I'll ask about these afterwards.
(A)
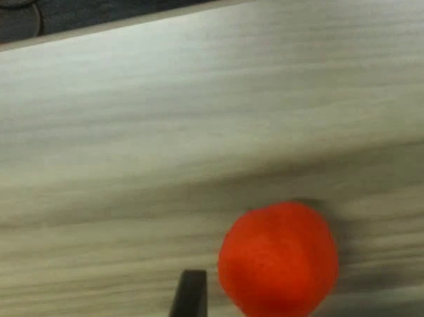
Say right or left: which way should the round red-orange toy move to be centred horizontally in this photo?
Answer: left
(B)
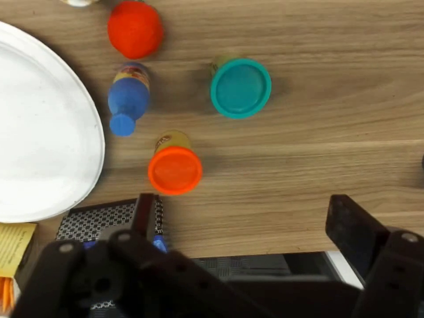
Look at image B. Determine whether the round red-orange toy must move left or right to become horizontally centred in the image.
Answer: right
